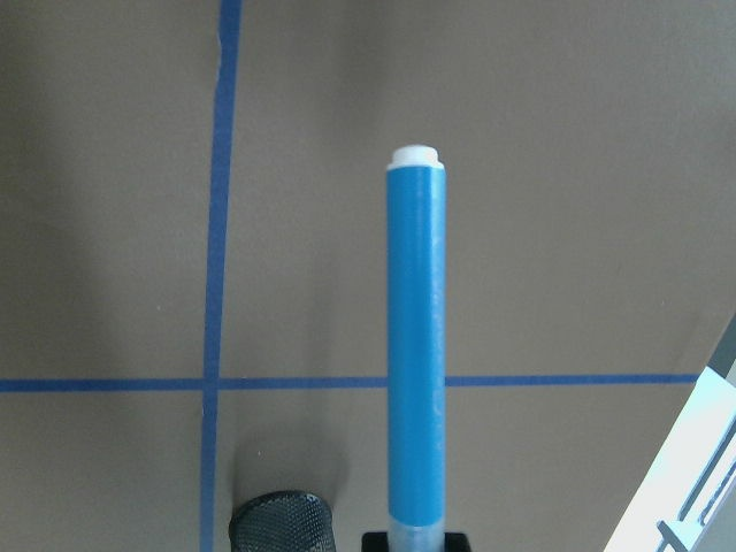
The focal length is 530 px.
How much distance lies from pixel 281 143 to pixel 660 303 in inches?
12.52

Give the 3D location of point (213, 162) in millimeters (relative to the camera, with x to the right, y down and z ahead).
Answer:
(-85, -61, 291)

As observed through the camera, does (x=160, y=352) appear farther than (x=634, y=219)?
No

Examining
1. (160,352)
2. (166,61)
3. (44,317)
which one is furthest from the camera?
(160,352)

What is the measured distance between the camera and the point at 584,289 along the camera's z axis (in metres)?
0.39

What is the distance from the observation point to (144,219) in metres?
0.30

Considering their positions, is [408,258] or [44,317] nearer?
[408,258]

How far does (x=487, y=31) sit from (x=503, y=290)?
0.17 meters

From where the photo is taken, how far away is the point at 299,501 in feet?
1.39

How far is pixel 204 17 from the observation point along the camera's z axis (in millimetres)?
256

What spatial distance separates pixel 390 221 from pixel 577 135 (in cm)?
24.7

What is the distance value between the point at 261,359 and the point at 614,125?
0.27m

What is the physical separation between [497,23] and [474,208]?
0.353ft

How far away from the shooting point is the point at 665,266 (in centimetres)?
39.8

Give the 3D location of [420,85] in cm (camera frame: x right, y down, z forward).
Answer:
(2.9, -10.4, 29.3)

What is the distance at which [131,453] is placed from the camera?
1.248 feet

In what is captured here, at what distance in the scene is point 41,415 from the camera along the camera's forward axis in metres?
0.35

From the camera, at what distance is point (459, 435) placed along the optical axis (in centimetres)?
44.3

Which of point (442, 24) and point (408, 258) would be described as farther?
point (442, 24)

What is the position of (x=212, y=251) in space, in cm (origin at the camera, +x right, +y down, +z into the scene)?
(-9.3, -1.4, 31.7)

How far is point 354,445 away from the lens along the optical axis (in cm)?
42.3

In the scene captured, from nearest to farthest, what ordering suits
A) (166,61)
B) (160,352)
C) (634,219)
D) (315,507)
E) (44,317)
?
(166,61), (44,317), (160,352), (634,219), (315,507)

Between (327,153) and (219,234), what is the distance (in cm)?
7.9
